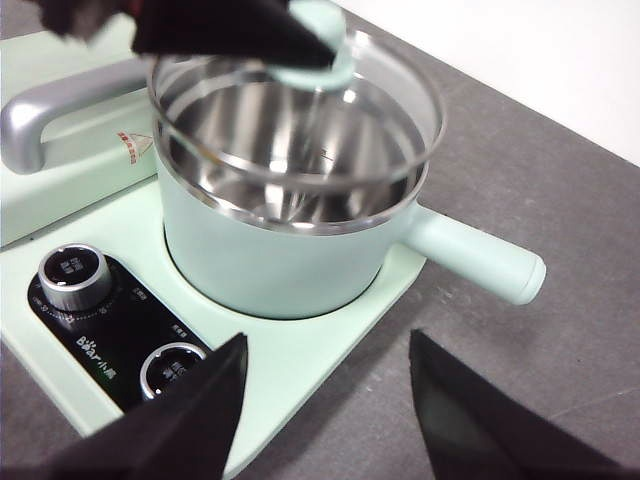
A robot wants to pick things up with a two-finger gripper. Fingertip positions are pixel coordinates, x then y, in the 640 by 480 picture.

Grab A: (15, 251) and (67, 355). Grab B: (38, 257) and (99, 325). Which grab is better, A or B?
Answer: B

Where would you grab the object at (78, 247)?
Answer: [[74, 231], [81, 348]]

